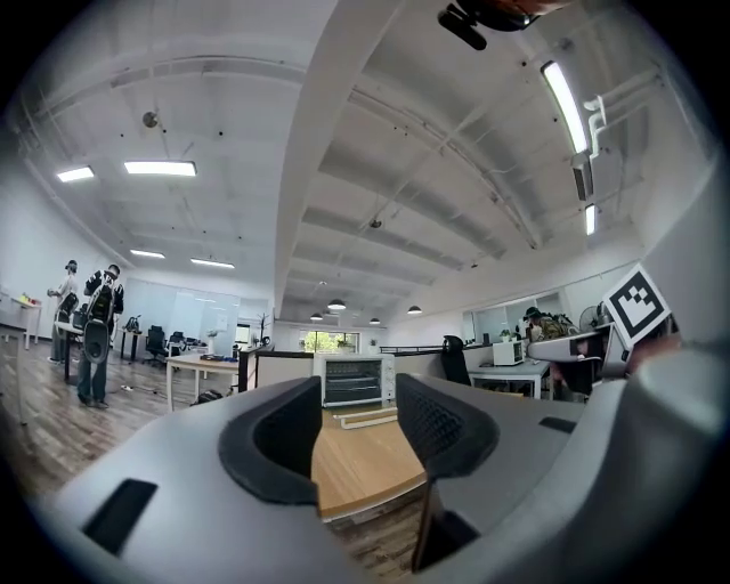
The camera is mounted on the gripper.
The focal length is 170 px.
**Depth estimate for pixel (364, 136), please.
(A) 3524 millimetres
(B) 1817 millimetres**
B

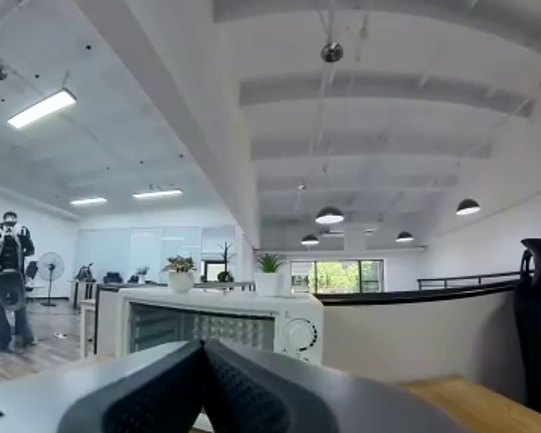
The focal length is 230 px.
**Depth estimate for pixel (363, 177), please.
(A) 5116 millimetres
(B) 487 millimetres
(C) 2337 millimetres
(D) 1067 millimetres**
A

